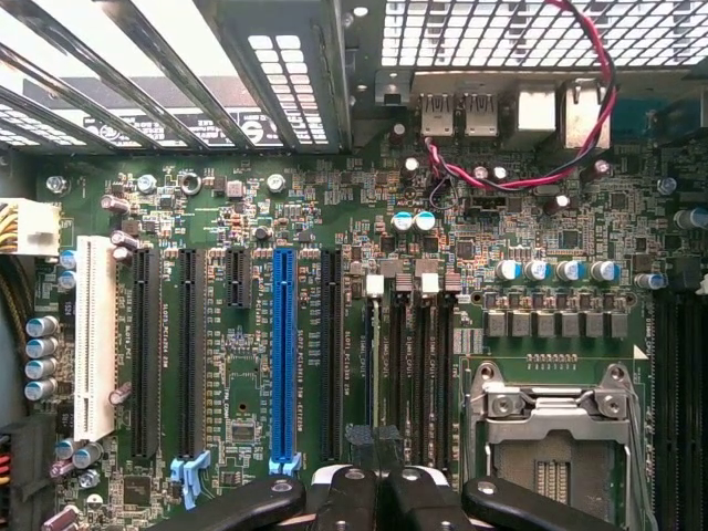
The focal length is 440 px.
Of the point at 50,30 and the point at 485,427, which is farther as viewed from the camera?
the point at 485,427

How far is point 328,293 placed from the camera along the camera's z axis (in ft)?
0.612

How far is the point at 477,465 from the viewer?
0.618 feet

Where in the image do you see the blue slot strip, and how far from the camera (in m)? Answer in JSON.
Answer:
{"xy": [283, 353], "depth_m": 0.186}

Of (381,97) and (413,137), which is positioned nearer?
(381,97)

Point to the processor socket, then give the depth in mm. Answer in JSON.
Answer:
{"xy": [552, 433], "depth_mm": 187}

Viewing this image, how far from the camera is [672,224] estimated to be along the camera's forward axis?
19.1 cm

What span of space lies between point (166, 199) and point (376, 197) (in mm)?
95

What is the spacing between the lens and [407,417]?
7.48 inches

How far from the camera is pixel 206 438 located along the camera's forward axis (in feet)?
0.637

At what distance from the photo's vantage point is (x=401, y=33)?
13.5cm

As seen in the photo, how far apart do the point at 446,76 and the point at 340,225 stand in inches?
2.90

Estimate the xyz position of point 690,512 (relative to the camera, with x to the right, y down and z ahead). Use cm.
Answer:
(14.5, 10.4, 18.5)

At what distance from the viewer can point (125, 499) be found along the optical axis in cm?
19.4

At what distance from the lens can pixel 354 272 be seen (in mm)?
192

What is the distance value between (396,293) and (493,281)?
47 millimetres

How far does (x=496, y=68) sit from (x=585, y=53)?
0.096ft

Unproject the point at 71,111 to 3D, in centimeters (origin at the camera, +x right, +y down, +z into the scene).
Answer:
(-10.1, -5.7, 15.5)

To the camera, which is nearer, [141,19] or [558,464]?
[141,19]
